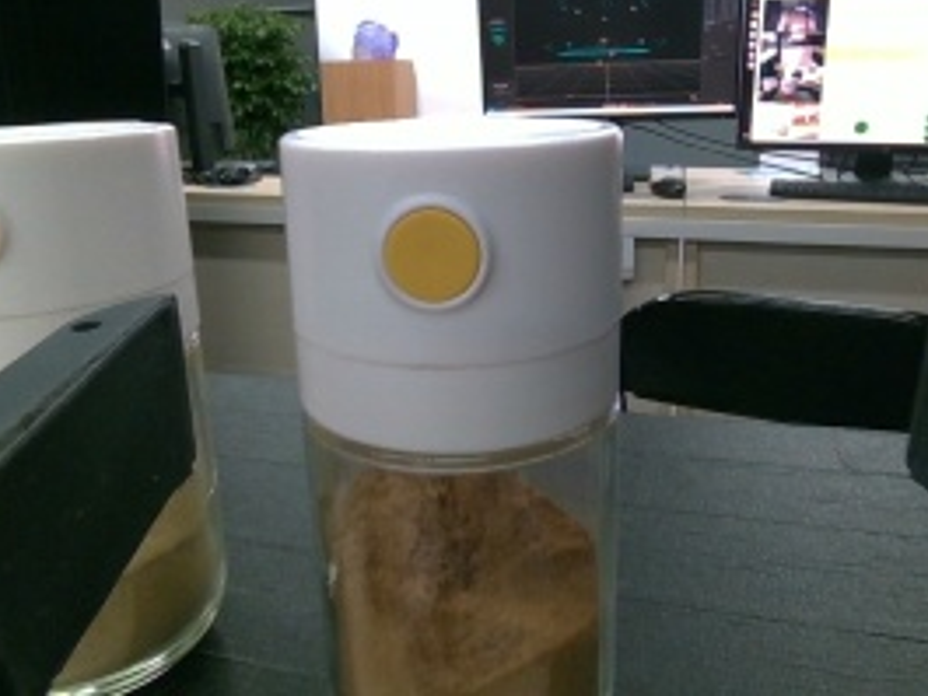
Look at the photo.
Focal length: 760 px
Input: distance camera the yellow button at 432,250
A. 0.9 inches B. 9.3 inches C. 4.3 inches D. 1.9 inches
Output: C. 4.3 inches
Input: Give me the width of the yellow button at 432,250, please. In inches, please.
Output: 0.6 inches
